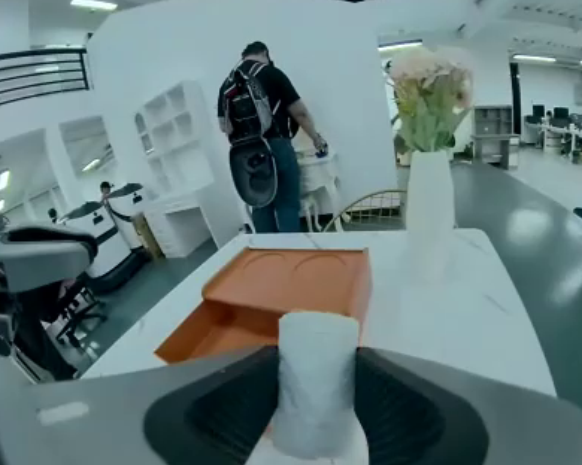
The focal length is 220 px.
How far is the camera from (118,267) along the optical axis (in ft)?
8.28

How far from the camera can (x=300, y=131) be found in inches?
82.27

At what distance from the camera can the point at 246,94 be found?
132.4cm

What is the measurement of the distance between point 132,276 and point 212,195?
61.90 inches

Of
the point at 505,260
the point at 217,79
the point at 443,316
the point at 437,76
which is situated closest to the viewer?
the point at 437,76

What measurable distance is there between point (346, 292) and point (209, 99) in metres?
2.62

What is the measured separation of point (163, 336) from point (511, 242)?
225.3 cm

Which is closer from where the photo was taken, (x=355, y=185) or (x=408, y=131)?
(x=408, y=131)

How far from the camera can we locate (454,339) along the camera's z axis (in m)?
0.22

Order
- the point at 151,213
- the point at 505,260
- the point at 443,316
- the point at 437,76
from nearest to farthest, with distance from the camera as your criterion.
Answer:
the point at 437,76, the point at 443,316, the point at 505,260, the point at 151,213

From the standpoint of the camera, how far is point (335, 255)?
1.150ft

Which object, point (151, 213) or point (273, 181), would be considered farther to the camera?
point (151, 213)

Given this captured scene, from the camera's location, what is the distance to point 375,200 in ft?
7.18

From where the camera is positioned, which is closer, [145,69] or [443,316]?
[443,316]

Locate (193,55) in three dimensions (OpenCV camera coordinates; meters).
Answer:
(-1.096, -1.889, 2.004)

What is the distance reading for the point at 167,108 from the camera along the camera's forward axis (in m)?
2.24

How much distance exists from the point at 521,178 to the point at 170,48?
524.1cm

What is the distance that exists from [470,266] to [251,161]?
4.503 feet

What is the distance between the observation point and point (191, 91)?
2093 mm

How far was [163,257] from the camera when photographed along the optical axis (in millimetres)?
2927

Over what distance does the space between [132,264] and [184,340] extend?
306.3 cm

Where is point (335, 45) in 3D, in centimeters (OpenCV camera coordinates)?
(34.3, -166.3, 163.2)

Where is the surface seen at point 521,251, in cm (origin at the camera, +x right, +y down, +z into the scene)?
(178.1, 13.8, 122.0)
